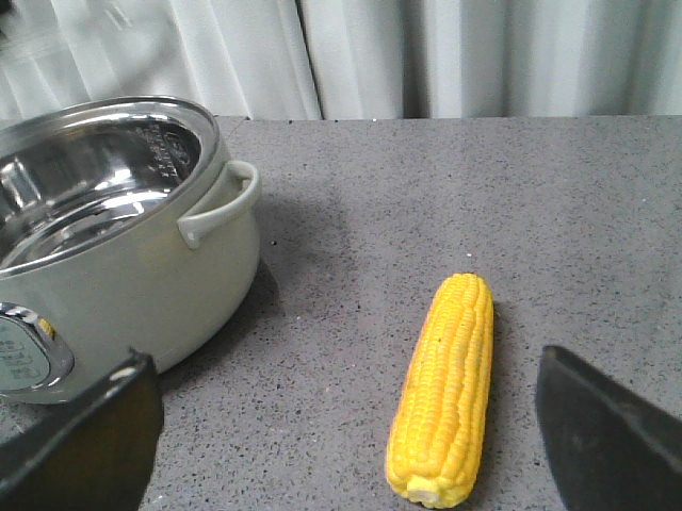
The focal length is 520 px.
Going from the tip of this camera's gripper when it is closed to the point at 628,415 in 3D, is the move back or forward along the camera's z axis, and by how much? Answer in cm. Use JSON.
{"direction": "back", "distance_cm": 3.9}

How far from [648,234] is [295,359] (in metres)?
0.30

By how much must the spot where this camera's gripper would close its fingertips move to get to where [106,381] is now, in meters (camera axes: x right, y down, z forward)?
(-0.046, -0.006, -0.017)

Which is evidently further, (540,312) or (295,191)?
(295,191)

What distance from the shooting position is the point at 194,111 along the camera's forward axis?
42.5 cm

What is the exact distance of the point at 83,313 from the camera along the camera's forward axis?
0.31m

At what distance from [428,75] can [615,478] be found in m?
0.61

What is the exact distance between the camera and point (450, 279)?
0.36 metres

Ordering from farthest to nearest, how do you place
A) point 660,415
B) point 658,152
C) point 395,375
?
1. point 658,152
2. point 395,375
3. point 660,415

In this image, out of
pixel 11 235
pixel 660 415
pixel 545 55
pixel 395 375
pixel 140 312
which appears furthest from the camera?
pixel 545 55

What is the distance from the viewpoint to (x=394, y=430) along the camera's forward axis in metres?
0.28

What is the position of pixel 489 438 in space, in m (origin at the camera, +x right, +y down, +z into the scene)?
(0.086, 0.115, 0.311)

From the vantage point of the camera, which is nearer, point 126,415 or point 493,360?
point 126,415

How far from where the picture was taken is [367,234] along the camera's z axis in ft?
1.57

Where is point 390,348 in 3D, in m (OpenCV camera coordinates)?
(0.032, 0.075, 0.374)

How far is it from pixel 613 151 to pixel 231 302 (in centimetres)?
39.7

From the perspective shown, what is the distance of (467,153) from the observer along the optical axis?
22.10 inches

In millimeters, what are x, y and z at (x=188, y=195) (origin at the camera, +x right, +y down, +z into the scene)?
(-101, -31, 335)

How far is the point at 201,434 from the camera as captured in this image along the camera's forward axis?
342 mm

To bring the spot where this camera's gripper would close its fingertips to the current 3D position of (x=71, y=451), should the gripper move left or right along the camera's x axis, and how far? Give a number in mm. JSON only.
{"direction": "left", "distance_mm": 42}

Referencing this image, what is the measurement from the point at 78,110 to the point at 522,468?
448 millimetres

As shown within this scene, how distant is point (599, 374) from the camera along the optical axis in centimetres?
9.0

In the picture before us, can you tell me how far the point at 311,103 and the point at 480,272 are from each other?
0.36 meters

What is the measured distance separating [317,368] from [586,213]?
0.27 m

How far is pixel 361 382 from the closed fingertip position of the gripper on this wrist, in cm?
24.6

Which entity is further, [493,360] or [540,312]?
[540,312]

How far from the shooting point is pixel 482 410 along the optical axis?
0.29 meters
